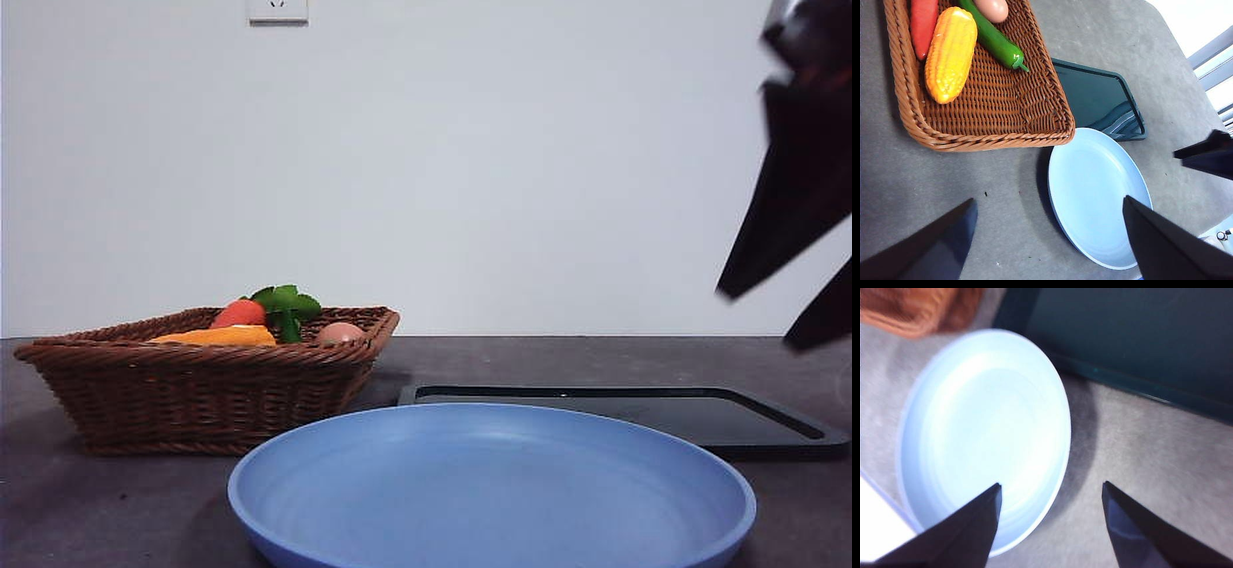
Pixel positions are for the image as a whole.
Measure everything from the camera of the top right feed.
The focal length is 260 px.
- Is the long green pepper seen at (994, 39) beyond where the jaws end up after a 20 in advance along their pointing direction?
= no
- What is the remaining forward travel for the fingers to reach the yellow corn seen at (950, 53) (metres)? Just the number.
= 0.194
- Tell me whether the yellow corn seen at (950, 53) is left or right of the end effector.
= left
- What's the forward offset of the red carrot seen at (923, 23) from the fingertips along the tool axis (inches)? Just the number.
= 8.9
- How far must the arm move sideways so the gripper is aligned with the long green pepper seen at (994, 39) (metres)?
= left by 0.079
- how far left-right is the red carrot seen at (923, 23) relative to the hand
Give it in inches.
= left by 5.7
